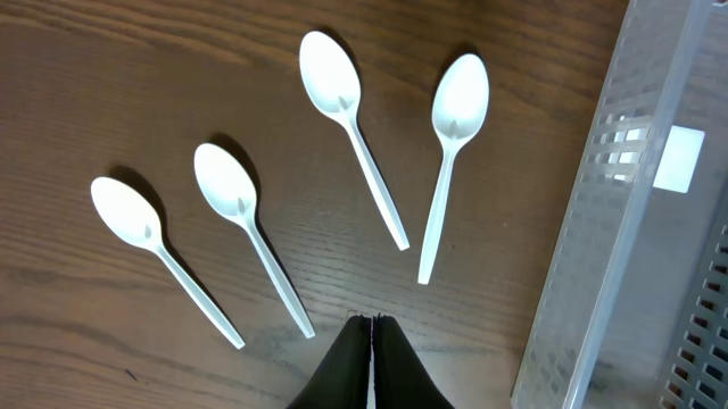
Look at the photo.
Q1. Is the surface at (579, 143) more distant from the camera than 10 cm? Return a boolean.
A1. True

